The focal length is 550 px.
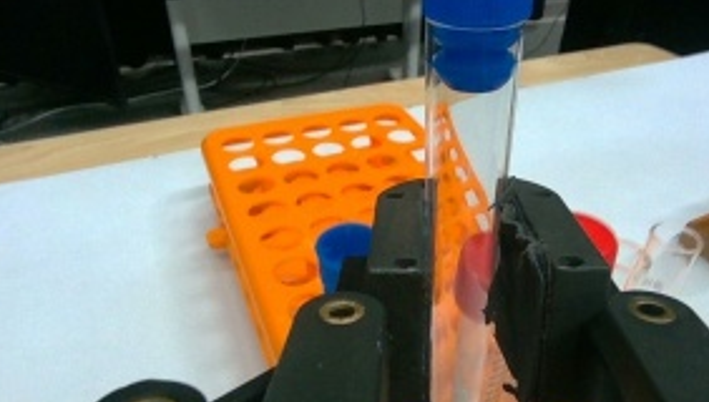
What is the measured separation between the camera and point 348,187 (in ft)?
0.906

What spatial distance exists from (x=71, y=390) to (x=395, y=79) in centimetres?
189.4

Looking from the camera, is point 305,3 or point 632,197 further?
point 305,3

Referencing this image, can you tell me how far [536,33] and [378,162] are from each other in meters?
2.505

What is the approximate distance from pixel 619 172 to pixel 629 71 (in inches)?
8.50

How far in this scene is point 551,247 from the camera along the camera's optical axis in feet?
0.255

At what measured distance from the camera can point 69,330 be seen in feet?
0.871

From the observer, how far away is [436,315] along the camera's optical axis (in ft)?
0.297

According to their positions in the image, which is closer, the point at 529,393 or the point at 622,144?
the point at 529,393

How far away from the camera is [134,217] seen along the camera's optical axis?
0.336 m

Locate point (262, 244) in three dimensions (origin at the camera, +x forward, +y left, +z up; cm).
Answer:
(23.8, 3.8, -1.9)

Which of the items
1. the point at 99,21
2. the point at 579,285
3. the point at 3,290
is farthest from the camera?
the point at 99,21

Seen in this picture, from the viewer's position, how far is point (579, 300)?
0.073m

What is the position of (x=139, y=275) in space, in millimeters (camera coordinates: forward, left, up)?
(295, 110, -39)

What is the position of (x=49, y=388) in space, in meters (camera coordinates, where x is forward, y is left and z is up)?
(0.239, 0.126, -0.078)

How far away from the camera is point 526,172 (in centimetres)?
37.5

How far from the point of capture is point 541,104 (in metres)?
0.469

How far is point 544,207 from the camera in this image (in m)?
0.091

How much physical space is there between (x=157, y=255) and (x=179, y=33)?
1.444 m

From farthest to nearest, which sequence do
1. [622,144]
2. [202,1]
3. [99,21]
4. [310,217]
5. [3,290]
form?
[202,1], [99,21], [622,144], [3,290], [310,217]

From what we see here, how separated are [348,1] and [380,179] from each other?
1647mm

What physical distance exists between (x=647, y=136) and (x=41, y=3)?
1622 millimetres
